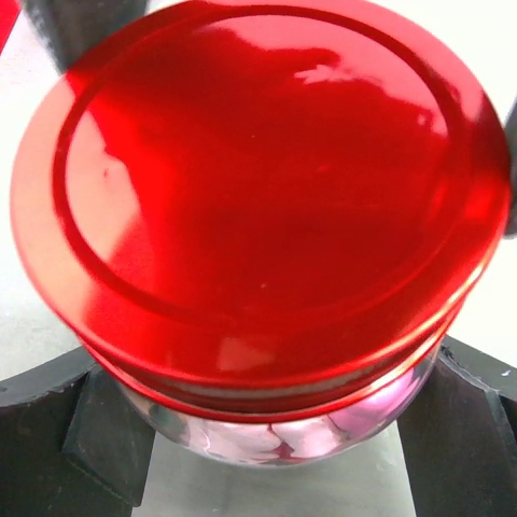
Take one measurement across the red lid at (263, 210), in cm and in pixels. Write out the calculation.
Actual span ≈ 6.2 cm
Endpoints: (12, 210), (507, 210)
Span in pixels = 507 − 12 = 495 px
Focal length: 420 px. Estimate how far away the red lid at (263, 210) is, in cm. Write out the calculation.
Depth = focal length × actual span ÷ span in pixels = 420 × 6.2 ÷ 495 = 5.3 cm
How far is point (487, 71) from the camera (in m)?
0.24
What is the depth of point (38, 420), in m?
0.07
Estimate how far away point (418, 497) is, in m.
0.11
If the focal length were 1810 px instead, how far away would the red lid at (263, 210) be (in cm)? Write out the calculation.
Depth = focal length × actual span ÷ span in pixels = 1810 × 6.2 ÷ 495 = 22.7 cm
